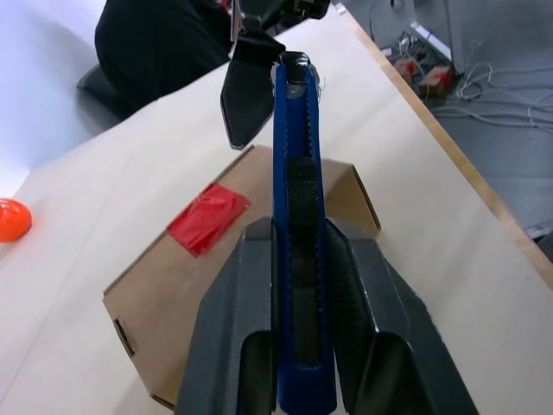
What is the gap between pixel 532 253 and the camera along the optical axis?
198 millimetres

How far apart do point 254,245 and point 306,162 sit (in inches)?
1.47

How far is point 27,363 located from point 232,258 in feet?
1.233

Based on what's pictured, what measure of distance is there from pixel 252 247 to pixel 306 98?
2.61 inches

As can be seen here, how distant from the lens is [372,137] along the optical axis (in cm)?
33.4

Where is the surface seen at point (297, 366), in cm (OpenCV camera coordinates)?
(0.5, 3.4, 7.3)

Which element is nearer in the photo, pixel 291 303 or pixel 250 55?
pixel 291 303

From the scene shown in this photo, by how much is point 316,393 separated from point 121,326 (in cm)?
15.8

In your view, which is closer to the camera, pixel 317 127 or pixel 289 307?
pixel 289 307

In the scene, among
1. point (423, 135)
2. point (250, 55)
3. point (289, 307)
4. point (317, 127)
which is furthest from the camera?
point (423, 135)

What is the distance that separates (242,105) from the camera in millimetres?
177

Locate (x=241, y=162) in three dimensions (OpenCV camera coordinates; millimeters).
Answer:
(-25, -32, 244)

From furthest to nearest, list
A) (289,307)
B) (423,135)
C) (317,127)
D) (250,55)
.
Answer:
(423,135) > (250,55) > (317,127) > (289,307)

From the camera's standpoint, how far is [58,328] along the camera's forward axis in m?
0.345

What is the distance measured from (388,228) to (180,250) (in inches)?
5.82

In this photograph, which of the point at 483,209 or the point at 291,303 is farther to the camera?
the point at 483,209

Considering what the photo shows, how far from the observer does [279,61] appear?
13.1 cm

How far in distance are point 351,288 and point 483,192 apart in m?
0.221

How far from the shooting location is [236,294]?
63 mm

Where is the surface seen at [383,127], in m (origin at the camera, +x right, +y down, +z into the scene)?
(0.106, -0.080, 0.338)

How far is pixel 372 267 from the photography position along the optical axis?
2.70 inches

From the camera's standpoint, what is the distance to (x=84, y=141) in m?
0.953

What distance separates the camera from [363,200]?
0.212 metres
